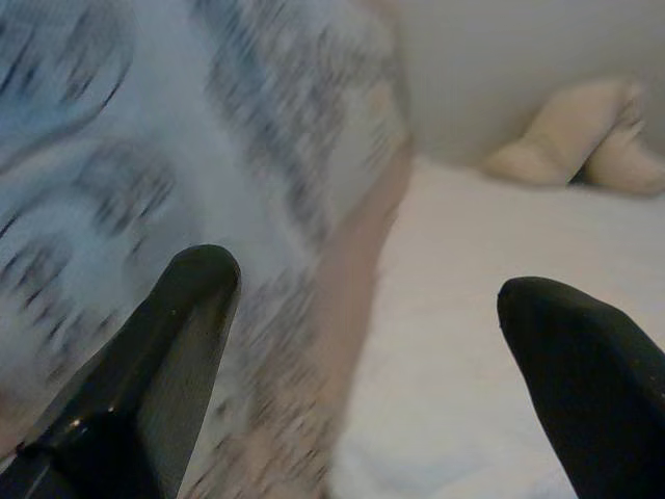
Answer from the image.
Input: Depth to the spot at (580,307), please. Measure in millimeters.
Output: 78
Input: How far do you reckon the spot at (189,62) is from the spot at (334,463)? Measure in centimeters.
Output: 29.0
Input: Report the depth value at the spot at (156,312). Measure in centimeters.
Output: 7.2
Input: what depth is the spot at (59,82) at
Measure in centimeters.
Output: 15.6
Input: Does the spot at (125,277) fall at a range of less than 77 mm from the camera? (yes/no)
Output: no
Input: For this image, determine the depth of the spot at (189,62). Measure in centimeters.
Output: 23.3
